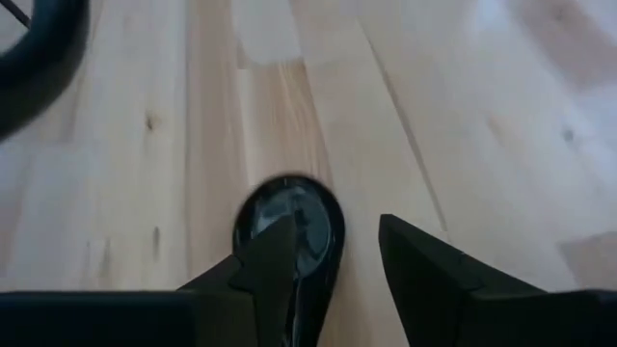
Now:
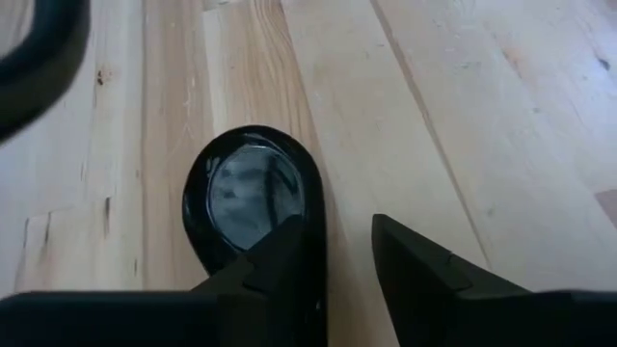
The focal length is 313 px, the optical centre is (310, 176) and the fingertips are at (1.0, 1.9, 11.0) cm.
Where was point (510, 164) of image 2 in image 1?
[491, 215]
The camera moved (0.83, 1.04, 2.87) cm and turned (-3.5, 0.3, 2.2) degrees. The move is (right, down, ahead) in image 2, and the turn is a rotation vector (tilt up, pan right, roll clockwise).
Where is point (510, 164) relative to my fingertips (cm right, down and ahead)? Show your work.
Match in image 1: (491, 215)
Lens distortion: small
Without the rotation = (491, 215) rotated by (3.5, -0.3, -2.2) degrees = (489, 189)
Parallax in y = 189 - 164 = 25 px
Pixels from centre = 189 - 176 = 13 px
Depth = (focal length * move down - pixels from centre * move ahead) / parallax = (313 * 1.04 - 13 * 2.87) / 25 = (325.52 - 37.31) / 25 = 288.21 / 25 = 11.5 cm
Right of the camera = (x - centre x) * depth / focal length = (510 - 310) * 11.5 / 313 = 7.3 cm
Down from the camera = (y - centre y) * depth / focal length = (164 - 176) * 11.5 / 313 = -0.4 cm
Offset = (right, down, depth) - fingertips = (7.3, -0.4, 11.5) - (1.0, 1.9, 11.0) = (6.3, -2.3, 0.5) cm
Would the fingertips close on that exact spot? no
